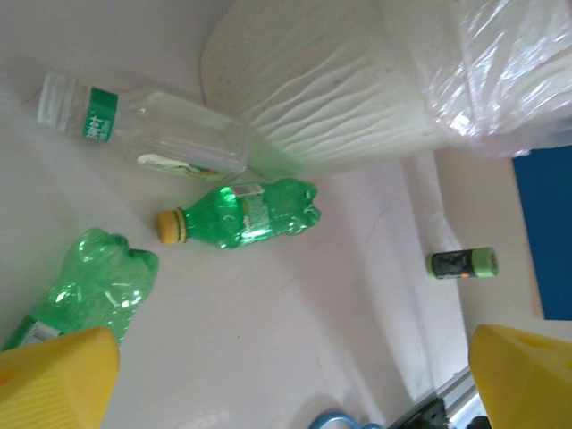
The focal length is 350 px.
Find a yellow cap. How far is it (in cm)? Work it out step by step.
Position in the image: (172, 227)
Edge pixels: (168, 210), (173, 243)
Size in the image = √((173 − 168)² + (243 − 210)²) = 33 px
Actual size ≈ 2.8 cm
Depth = focal length × actual size / size in the image = 350 × 2.8 / 33 = 29.7 cm
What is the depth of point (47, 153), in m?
0.27
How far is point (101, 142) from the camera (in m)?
0.30
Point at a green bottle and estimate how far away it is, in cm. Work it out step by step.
Position in the image: (233, 216)
Edge pixels: (158, 227), (312, 205)
Size in the image = √((312 − 158)² + (227 − 205)²) = 156 px
Actual size ≈ 15.1 cm
Depth = focal length × actual size / size in the image = 350 × 15.1 / 156 = 33.9 cm
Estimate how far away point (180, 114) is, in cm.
29.4
